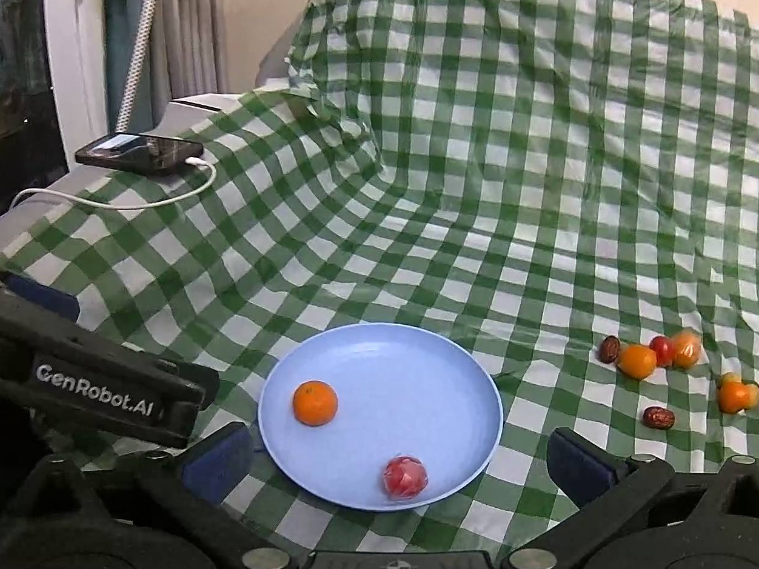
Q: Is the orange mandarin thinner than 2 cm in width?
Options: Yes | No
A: No
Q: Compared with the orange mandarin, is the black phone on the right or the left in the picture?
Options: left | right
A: left
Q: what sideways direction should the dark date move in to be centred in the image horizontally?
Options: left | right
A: left
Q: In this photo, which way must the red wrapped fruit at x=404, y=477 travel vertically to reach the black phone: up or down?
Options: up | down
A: up
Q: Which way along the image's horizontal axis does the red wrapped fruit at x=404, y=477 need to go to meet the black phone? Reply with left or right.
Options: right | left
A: left
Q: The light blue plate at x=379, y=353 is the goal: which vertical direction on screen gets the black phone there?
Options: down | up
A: down
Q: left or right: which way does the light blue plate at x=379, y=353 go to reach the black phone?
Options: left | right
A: left
